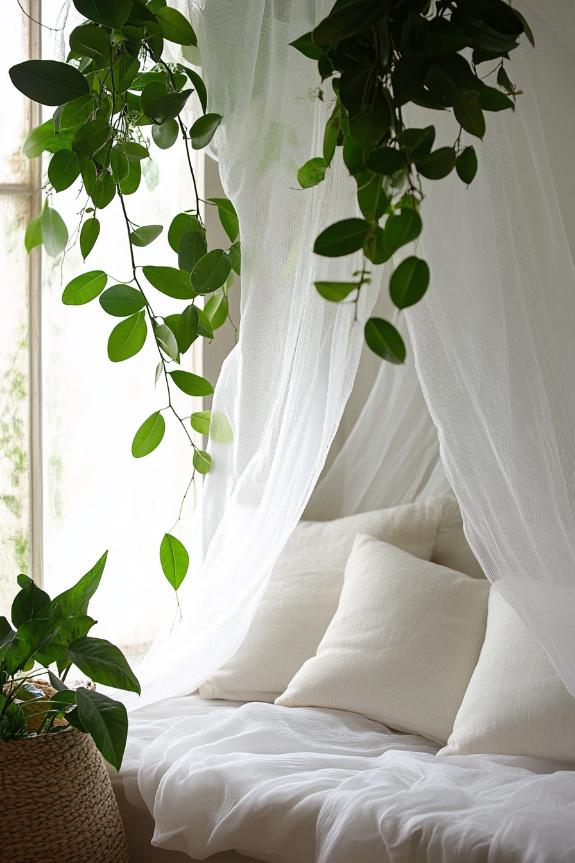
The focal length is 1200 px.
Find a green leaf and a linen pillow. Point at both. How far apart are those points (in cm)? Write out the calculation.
Green leaf: at (103, 723), depth ≈ 198.3 cm
Linen pillow: at (313, 596), depth ≈ 274.0 cm
Difference across the image ≈ 37.6 cm
Depth difference = 274.0 - 198.3 = 75.7 cm
Distance = √(difference across the image² + depth difference²) = √(37.6² + 75.7²) = 84.5 cm
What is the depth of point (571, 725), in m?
2.228
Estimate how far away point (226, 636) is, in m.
2.299
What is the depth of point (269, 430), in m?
2.238
